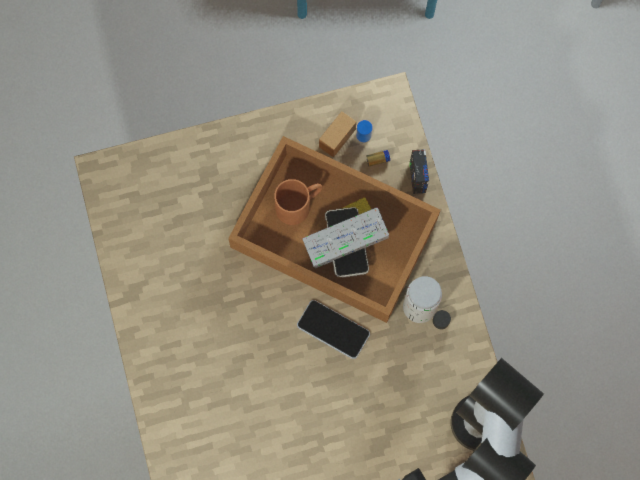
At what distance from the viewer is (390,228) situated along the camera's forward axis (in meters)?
2.80

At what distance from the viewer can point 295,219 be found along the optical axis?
276.1 centimetres

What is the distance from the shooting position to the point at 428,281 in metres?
2.62

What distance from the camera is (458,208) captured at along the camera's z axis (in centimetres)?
362.7

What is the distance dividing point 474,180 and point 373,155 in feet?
2.92

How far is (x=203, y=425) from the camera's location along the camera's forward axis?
8.794 ft

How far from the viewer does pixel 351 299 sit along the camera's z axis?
2696 mm

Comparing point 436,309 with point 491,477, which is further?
point 436,309

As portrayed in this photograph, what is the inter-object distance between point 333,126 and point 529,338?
1046 millimetres

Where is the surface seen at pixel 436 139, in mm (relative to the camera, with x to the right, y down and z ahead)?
(338, -291, 3684)

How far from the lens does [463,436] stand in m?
2.64

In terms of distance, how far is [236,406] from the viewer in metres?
2.69

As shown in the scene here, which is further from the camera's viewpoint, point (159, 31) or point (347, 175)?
point (159, 31)

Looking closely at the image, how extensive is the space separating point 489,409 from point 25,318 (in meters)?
1.72

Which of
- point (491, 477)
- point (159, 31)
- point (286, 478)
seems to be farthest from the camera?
point (159, 31)

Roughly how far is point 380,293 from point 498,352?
2.827 feet

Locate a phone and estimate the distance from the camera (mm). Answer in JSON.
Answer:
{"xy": [333, 329], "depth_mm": 2730}

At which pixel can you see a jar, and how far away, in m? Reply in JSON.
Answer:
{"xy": [422, 299], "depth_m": 2.612}

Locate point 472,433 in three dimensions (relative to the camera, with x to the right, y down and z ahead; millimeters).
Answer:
(315, 400, 2625)
